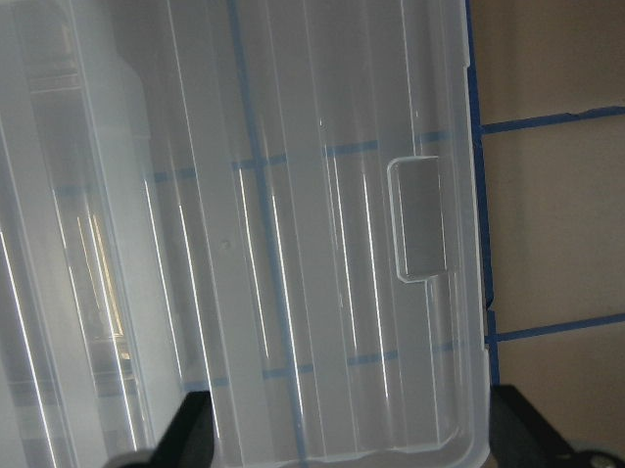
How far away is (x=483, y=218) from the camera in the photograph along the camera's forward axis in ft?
1.67

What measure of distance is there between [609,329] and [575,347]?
1.80 inches

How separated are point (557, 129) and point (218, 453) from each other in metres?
0.50

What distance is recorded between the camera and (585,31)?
1.567 feet

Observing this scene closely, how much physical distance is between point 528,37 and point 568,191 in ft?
0.57

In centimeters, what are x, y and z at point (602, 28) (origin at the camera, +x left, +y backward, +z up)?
(-30.8, -47.8, 21.8)

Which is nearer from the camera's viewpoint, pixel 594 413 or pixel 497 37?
pixel 497 37

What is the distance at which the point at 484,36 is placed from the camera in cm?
47.4

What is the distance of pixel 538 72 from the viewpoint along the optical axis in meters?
0.48

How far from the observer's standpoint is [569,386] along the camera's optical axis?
550 mm

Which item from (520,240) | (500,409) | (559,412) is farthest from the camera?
(559,412)

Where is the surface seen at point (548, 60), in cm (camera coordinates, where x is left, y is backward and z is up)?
(-25.0, -48.1, 18.5)

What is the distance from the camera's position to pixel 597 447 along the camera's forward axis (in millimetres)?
558

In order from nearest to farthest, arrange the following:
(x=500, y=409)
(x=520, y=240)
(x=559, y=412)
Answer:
(x=500, y=409) → (x=520, y=240) → (x=559, y=412)

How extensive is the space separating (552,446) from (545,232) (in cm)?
45.6

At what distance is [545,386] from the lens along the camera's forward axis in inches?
21.59

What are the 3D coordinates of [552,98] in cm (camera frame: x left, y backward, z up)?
(-25.8, -48.9, 14.6)

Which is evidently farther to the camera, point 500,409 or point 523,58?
point 523,58

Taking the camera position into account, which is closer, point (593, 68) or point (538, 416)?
point (538, 416)

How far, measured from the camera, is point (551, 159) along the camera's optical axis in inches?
19.69

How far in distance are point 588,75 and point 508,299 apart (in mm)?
258

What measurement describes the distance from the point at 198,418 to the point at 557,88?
1.670 ft

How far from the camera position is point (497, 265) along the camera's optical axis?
1.704 ft
